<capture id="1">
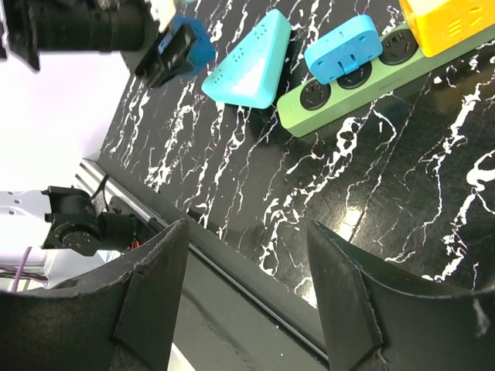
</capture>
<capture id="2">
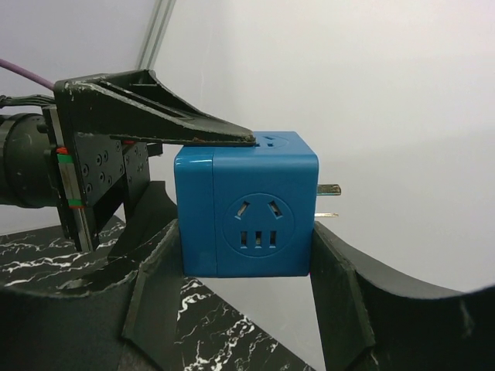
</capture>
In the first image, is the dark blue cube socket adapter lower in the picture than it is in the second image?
no
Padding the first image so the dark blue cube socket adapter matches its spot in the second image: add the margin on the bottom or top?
top
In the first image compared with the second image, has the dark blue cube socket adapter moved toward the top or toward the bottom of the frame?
toward the top
